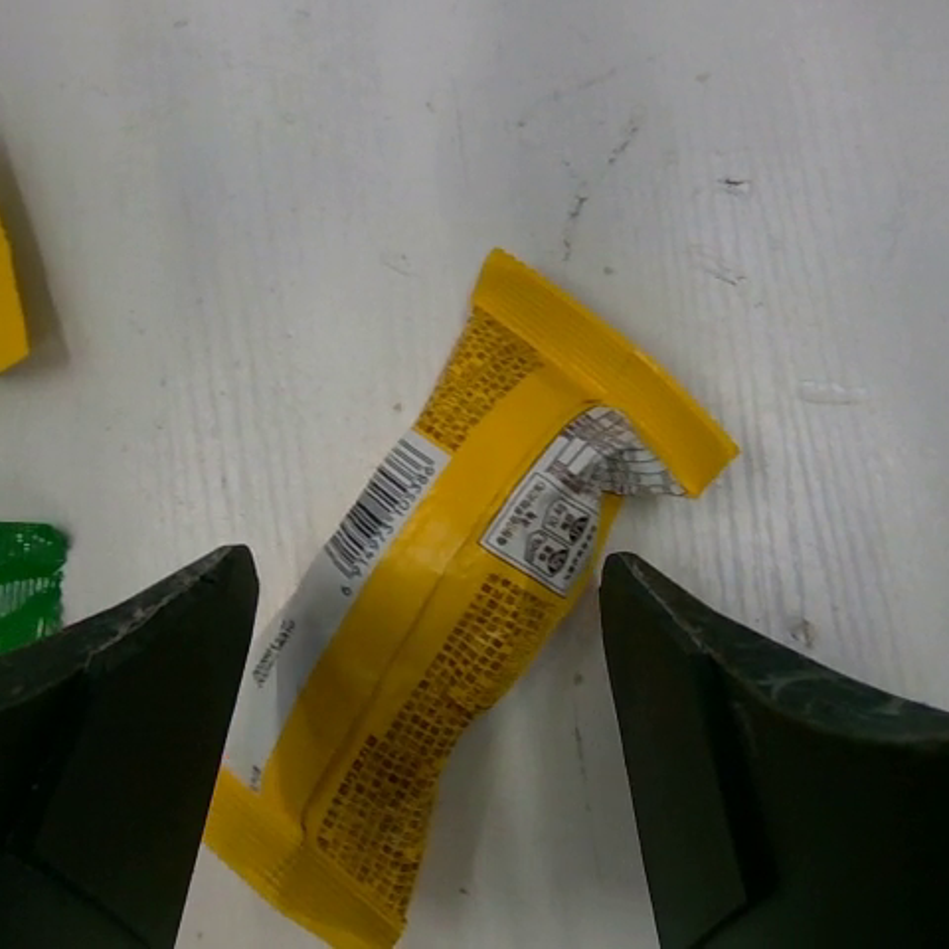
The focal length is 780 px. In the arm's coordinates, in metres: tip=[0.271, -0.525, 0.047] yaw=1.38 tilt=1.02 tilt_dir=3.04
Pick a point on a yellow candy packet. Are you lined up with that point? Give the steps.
Yellow candy packet: at (463, 552)
Where the gripper would land if lowered vertically: (424, 568)
Gap right in the image ~ 0.008 m
Gap up in the image ~ 0.004 m
Image right, in the arm's axes = (cos(yaw), sin(yaw)) = (cos(1.38), sin(1.38)) = (0.190, 0.982)
Image up, in the arm's axes = (-sin(yaw), cos(yaw)) = (-0.982, 0.190)
Move = gap right * image right + gap up * image up = 0.008 * (0.190, 0.982) + 0.004 * (-0.982, 0.190) = (-0.002, 0.009) m
Target = tip + move = (0.271, -0.525) + (-0.002, 0.009) = (0.269, -0.516) m
Length of the move = sqrt((-0.002)**2 + 0.009**2) = 0.009 m
Lined up (within 0.02 m)? 0.009 < 0.02, so yes
